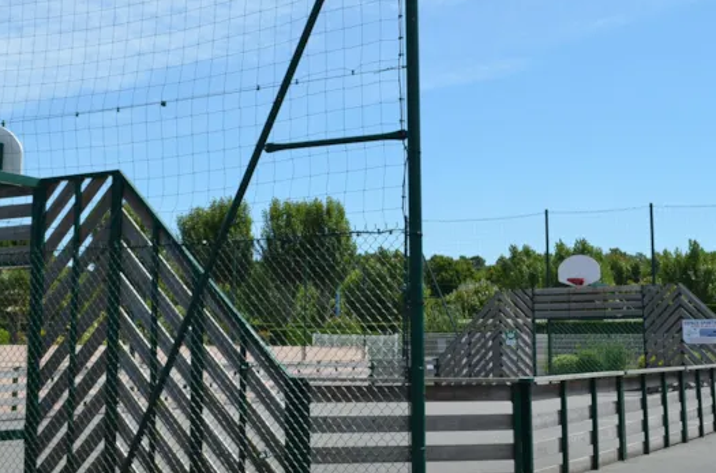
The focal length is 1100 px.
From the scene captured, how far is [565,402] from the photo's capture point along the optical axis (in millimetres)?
10344

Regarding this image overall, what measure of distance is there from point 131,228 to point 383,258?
8.84 ft

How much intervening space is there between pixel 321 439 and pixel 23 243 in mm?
3546

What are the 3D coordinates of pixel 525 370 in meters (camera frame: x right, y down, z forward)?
(3.97, 3.15, 26.42)

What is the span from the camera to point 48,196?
10.3 m

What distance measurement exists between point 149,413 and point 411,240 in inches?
86.1

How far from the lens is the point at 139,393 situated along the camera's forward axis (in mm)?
9421

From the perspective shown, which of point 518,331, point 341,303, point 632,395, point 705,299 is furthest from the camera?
point 705,299

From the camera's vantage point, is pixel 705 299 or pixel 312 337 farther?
pixel 705 299

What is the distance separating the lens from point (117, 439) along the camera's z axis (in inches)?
372

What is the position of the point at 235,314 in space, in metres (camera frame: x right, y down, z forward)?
(-0.98, 0.62, 8.85)

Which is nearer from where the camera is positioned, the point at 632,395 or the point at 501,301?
the point at 632,395

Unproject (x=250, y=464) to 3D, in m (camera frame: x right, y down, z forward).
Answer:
(-0.87, 1.83, 9.02)

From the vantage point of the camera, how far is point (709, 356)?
26913 mm

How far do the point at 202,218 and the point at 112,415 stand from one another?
291cm

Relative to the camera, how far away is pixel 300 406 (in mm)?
8674

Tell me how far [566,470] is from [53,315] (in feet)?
16.0

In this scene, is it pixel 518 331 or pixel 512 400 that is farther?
pixel 518 331

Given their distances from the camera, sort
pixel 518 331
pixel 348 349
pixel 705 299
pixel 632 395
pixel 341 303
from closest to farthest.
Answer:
pixel 341 303 → pixel 348 349 → pixel 632 395 → pixel 518 331 → pixel 705 299

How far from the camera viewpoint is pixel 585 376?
1068 centimetres

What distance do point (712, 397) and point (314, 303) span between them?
8874 millimetres

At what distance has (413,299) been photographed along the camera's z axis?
23.6 ft

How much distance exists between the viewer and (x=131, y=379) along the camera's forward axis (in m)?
9.46
